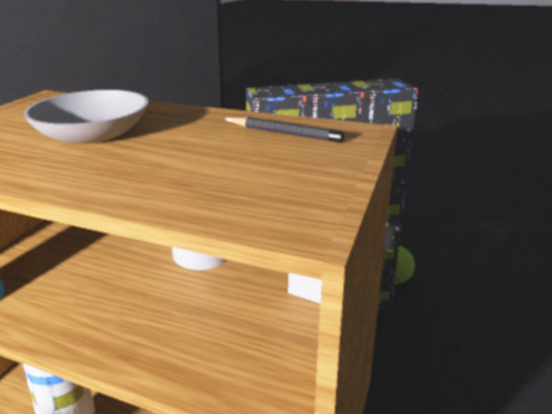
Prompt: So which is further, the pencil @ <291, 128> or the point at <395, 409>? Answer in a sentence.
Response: In this photo, of the pencil @ <291, 128> and the point at <395, 409>, the more distant one is the point at <395, 409>.

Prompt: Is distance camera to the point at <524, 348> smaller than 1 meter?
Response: yes

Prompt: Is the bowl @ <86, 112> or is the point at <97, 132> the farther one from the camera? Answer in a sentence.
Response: Of the two, the bowl @ <86, 112> and the point at <97, 132>, the farther is the bowl @ <86, 112>.

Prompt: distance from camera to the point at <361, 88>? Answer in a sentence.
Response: In camera coordinates, the point at <361, 88> has a depth of 0.581 meters.

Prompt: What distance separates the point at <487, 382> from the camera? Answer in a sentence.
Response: The picture puts the point at <487, 382> at a depth of 0.626 meters.

